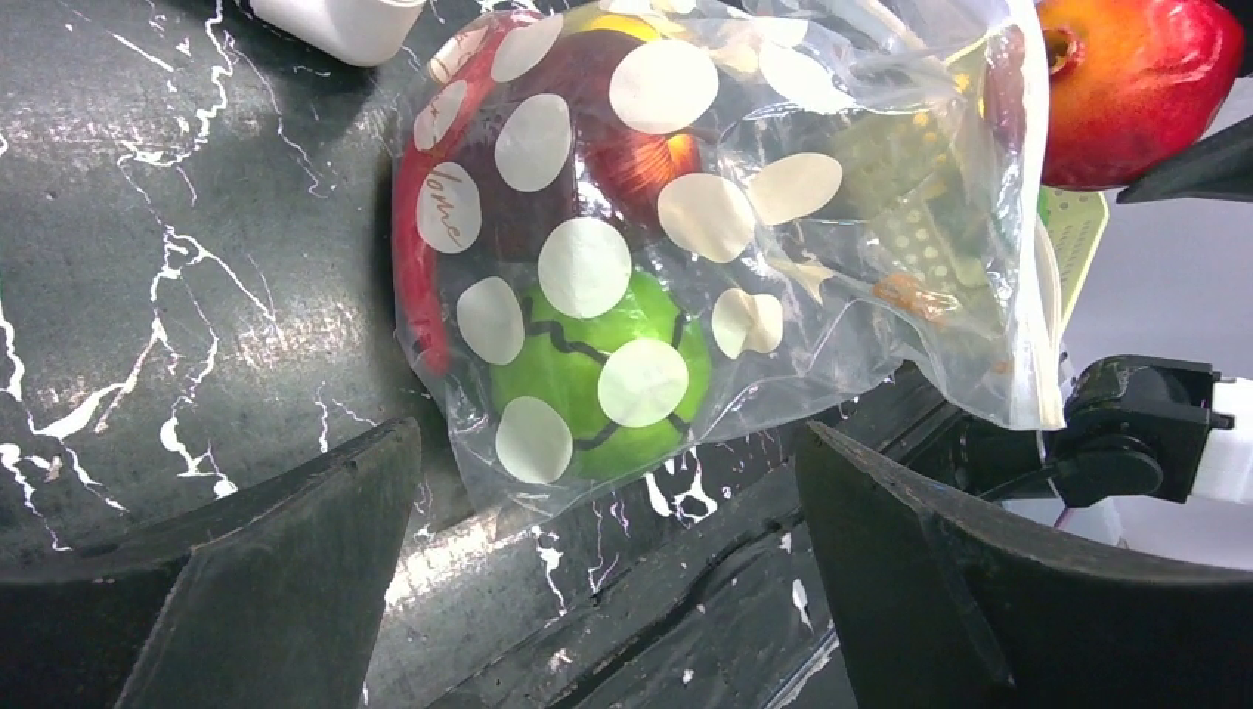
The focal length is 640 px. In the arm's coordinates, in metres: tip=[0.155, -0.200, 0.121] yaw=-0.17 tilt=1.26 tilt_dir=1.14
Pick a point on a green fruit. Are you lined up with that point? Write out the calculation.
Green fruit: pixel (568, 347)
Where the gripper would land if lowered vertically: (421, 478)
Gap right in the picture: about 0.013 m
Gap up in the picture: about 0.034 m
Picture right, in the arm's axes = (cos(yaw), sin(yaw)) = (cos(-0.17), sin(-0.17)) = (0.986, -0.169)
Picture up, in the arm's axes = (-sin(yaw), cos(yaw)) = (0.169, 0.986)
Move = gap right * picture right + gap up * picture up = 0.013 * (0.986, -0.169) + 0.034 * (0.169, 0.986) = (0.019, 0.031) m
New position = tip + move = (0.155, -0.200) + (0.019, 0.031) = (0.174, -0.169) m
Length of the move = sqrt(0.019^2 + 0.031^2) = 0.036 m
Lined up (within 0.02 m)? 0.036 >= 0.02, so no
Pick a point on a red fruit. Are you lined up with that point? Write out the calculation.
Red fruit: pixel (1145, 55)
Where the gripper would land if lowered vertically: (421, 478)
Gap right in the picture: about 0.146 m
Gap up in the picture: about 0.125 m
Picture right, in the arm's axes = (cos(yaw), sin(yaw)) = (cos(-0.17), sin(-0.17)) = (0.986, -0.169)
Picture up, in the arm's axes = (-sin(yaw), cos(yaw)) = (0.169, 0.986)
Move = gap right * picture right + gap up * picture up = 0.146 * (0.986, -0.169) + 0.125 * (0.169, 0.986) = (0.165, 0.099) m
New position = tip + move = (0.155, -0.200) + (0.165, 0.099) = (0.320, -0.101) m
Length of the move = sqrt(0.165^2 + 0.099^2) = 0.192 m
Lined up (within 0.02 m)? 0.192 >= 0.02, so no
